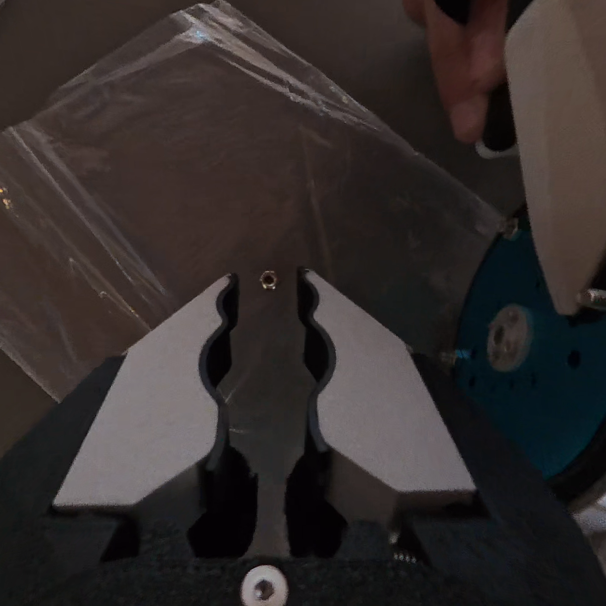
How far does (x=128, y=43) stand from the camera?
17.3cm

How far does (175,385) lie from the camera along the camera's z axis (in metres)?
0.083

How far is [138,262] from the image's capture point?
0.153 meters

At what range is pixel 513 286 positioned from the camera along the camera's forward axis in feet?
0.406

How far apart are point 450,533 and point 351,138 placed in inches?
6.37

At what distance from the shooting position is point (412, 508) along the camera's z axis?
64 mm

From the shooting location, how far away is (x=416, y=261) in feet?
0.570

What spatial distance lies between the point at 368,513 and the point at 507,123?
0.348ft

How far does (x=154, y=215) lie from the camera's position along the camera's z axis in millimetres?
158

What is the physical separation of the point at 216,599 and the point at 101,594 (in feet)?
0.046

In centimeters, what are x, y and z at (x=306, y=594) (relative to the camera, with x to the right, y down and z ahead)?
(0.0, 3.6, 4.9)

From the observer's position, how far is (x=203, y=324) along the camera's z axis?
10.3 centimetres

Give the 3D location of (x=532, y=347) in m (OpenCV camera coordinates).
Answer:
(0.059, 0.012, 0.109)

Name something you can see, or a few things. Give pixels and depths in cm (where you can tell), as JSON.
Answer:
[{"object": "clear plastic bag", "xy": [127, 166]}, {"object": "small nut", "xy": [267, 280], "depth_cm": 16.1}]
